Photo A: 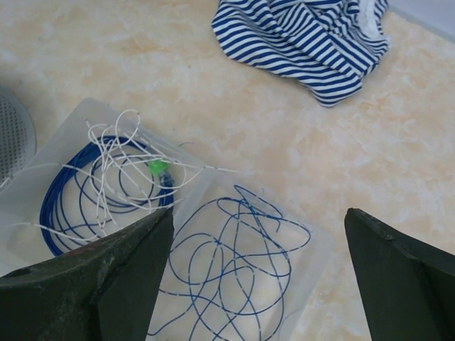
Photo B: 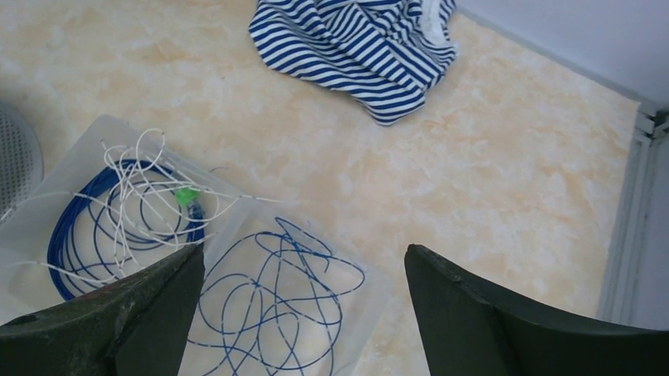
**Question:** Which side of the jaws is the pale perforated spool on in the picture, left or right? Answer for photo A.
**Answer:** left

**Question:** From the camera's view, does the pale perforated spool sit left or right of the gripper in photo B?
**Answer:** left

